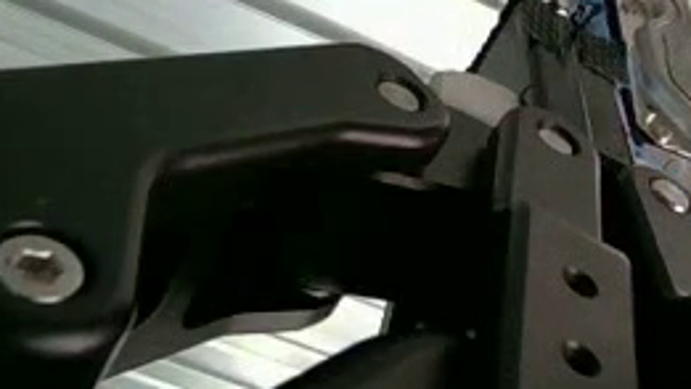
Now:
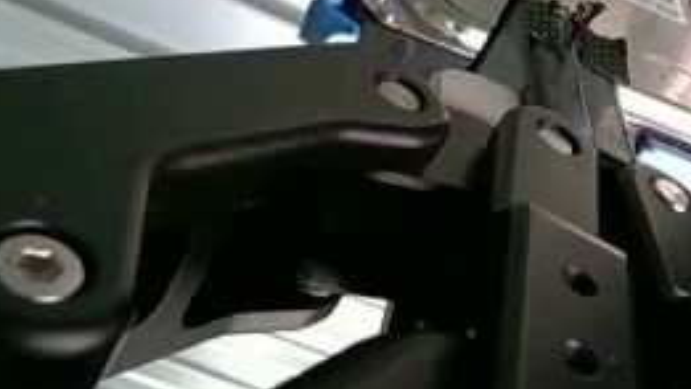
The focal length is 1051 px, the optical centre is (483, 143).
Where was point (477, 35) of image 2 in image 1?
out of view
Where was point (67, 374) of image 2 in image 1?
on the gripper
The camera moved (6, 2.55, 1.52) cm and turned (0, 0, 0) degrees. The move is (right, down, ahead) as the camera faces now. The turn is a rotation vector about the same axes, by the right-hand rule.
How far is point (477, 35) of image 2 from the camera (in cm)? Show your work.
Same point in image 1: out of view, so can't triangulate
Depth ≈ 22.4 cm
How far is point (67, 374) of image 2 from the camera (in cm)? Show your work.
Same point in image 1: it moves with the camera, so can't triangulate
Depth ≈ 6.9 cm
